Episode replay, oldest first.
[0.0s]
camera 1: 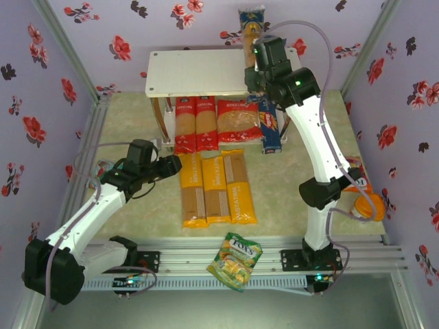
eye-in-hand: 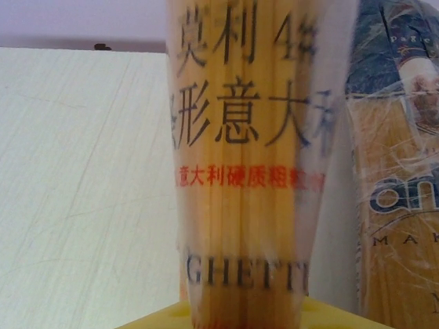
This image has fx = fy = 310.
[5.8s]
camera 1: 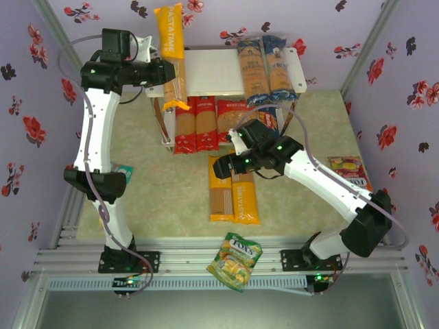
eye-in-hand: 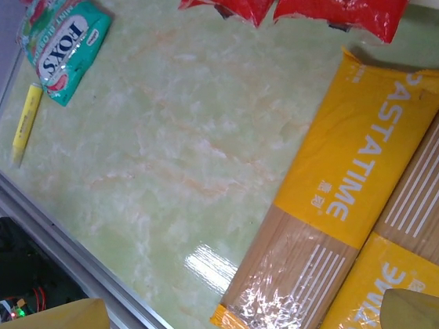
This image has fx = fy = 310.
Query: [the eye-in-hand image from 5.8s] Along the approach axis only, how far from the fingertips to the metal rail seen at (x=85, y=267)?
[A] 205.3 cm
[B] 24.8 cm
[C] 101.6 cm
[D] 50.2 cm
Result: B
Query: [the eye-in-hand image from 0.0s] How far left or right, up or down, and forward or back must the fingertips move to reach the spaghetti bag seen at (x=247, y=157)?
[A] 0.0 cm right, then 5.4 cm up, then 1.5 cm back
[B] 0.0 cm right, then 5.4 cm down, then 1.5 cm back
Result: A
